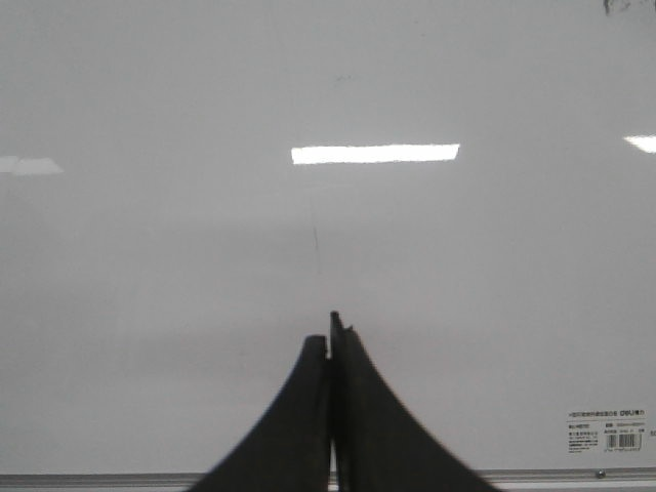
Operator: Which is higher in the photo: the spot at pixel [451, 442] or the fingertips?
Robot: the fingertips
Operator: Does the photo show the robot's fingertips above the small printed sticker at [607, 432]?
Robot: yes
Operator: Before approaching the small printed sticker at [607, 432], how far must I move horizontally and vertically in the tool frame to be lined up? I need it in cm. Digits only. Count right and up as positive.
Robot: (+18, -16)
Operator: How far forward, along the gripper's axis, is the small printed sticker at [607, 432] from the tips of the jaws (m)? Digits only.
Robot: 0.16
